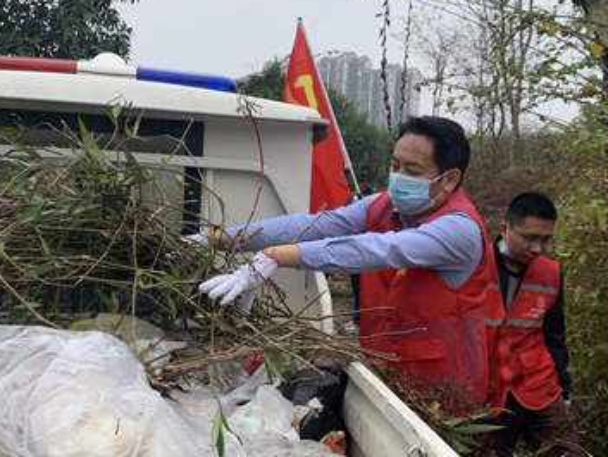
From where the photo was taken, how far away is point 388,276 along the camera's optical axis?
2.93m

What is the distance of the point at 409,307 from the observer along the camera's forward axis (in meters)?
2.78

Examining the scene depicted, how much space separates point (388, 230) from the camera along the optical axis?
3.13 metres

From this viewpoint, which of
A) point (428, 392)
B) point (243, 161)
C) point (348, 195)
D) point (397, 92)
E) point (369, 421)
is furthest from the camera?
point (397, 92)

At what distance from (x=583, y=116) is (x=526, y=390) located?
5.37ft

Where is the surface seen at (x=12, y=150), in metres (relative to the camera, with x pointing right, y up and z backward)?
(-1.09, 0.29, -2.84)

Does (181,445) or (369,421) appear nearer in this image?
(181,445)

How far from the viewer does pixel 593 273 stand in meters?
3.56

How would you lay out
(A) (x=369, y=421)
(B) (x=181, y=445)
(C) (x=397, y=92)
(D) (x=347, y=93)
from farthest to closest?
1. (D) (x=347, y=93)
2. (C) (x=397, y=92)
3. (A) (x=369, y=421)
4. (B) (x=181, y=445)

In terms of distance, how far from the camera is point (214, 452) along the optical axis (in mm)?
1842

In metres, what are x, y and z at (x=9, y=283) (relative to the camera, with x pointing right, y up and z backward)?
(-0.88, -0.16, -2.27)

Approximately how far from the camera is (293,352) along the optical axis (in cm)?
229

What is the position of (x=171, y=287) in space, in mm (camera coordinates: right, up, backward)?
(-405, -179, -2319)

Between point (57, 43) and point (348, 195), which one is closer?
point (348, 195)

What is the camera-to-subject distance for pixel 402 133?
3.03 meters

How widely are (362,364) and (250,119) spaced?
45.8 inches

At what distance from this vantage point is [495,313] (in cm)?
326

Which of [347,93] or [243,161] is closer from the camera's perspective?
[243,161]

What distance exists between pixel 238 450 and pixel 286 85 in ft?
12.9

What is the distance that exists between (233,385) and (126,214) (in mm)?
652

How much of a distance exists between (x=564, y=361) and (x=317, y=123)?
154cm

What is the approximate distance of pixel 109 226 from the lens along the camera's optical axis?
2.49 meters

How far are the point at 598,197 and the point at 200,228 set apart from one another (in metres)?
1.87
